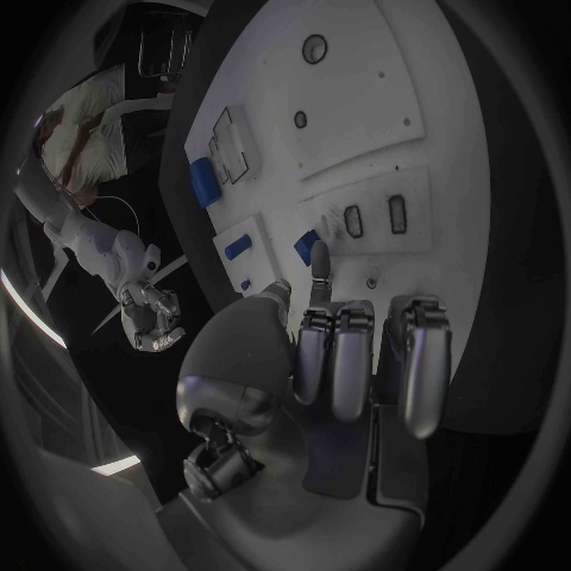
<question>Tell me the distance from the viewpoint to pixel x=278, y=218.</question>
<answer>191mm</answer>
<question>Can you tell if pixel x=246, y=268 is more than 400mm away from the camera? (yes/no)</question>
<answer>no</answer>
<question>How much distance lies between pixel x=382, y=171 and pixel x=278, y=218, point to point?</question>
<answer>123mm</answer>
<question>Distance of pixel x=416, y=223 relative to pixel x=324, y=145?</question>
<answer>86mm</answer>
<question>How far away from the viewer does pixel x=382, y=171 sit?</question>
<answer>99mm</answer>
